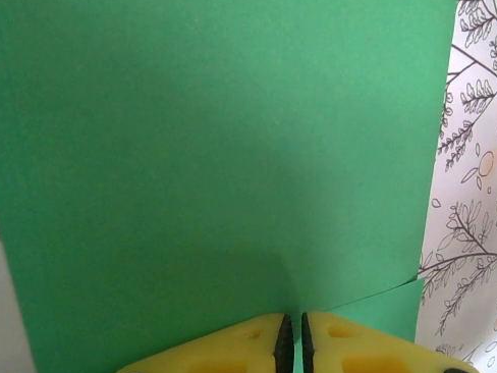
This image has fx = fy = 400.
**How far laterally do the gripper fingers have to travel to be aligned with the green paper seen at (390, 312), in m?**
Right by 0.029 m.

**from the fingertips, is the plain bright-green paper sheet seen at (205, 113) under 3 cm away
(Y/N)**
N.

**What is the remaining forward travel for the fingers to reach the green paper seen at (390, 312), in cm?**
2.1 cm.

